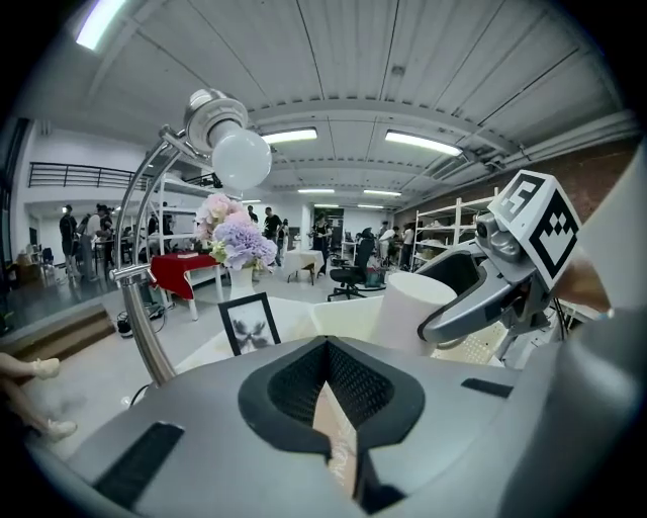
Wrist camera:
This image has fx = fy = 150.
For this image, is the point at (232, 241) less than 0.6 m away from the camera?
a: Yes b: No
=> a
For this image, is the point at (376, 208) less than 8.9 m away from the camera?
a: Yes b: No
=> a
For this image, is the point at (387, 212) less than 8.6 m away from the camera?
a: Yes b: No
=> a
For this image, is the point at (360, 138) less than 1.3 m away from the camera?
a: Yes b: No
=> b
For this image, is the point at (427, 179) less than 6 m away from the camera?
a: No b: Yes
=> b
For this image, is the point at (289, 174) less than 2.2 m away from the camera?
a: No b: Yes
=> a
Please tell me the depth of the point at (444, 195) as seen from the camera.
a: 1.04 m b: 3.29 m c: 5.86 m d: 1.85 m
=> b
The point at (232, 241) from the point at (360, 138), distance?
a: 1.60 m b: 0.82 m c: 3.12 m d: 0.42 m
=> c
